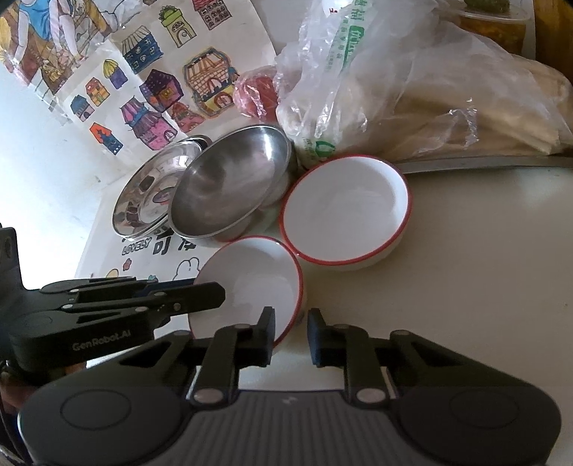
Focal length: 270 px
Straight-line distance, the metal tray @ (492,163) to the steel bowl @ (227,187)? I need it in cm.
22.0 cm

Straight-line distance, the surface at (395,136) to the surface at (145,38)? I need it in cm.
34.9 cm

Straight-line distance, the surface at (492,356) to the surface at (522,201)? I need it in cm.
11.4 cm

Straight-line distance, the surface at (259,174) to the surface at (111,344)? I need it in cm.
16.7 cm

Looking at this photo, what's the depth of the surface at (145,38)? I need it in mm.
272 mm

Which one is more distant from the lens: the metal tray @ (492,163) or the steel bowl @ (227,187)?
the steel bowl

